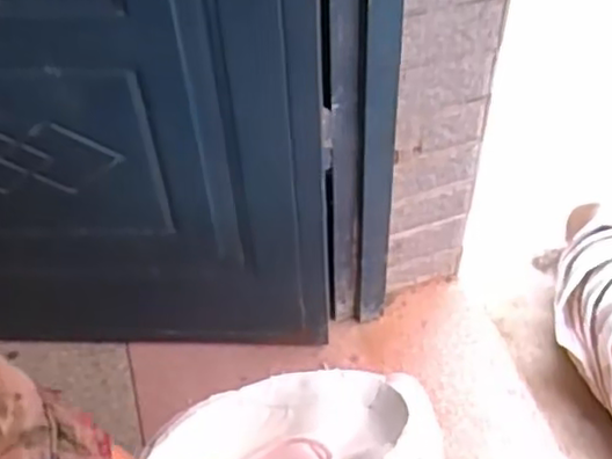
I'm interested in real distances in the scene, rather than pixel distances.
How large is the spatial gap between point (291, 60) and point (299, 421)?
1.124 feet

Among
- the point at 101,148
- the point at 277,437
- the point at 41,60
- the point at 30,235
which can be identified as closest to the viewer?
the point at 277,437

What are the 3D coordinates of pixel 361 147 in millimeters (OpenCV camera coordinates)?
(62, -92, 867)

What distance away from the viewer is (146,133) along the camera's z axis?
2.574ft

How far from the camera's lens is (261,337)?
1.06m

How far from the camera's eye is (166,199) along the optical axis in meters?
0.86

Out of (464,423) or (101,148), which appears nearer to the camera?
(101,148)

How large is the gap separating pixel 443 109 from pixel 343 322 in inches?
13.73

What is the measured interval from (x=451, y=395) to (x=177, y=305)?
0.38 metres

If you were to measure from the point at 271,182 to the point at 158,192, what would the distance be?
125 mm

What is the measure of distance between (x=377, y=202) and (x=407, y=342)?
236 mm

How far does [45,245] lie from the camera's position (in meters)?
0.91

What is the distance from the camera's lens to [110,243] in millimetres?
911

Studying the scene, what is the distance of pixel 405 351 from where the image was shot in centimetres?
105.5

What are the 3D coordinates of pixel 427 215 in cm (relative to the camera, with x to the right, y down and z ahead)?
(16.3, -1.9, 102.7)

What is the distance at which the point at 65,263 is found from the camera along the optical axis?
0.93 m

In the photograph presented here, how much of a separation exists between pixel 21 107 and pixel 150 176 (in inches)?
5.68

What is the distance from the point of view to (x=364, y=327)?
3.547 feet

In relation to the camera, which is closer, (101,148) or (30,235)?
(101,148)

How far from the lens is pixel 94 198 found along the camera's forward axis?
33.87 inches

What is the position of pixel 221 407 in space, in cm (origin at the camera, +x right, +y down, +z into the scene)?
(-7.1, 15.1, 64.6)

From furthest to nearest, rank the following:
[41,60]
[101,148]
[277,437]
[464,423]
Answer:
1. [464,423]
2. [101,148]
3. [41,60]
4. [277,437]

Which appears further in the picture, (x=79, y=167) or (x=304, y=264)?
(x=304, y=264)
